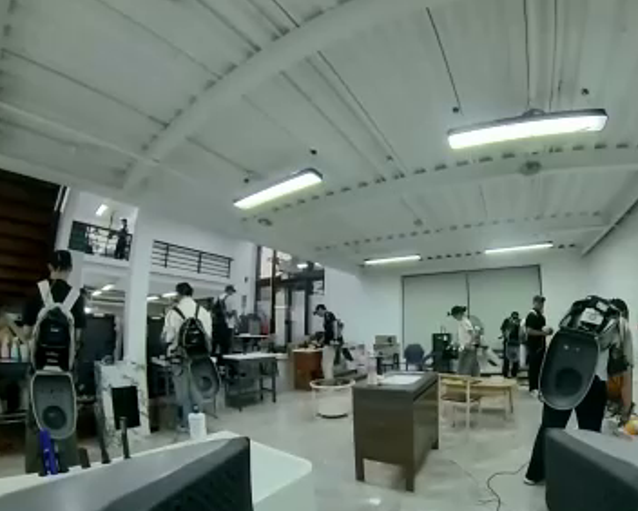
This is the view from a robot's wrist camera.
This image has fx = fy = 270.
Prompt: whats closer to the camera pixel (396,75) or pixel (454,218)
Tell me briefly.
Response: I'd say pixel (396,75).

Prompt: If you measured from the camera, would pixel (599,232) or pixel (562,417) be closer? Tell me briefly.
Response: Pixel (562,417).

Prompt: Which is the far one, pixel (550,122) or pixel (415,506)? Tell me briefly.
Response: Pixel (550,122) is the more distant one.

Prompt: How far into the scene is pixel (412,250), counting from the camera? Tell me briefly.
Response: 483 cm.

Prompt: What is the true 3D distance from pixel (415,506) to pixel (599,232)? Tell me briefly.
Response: I'd say 489 cm.

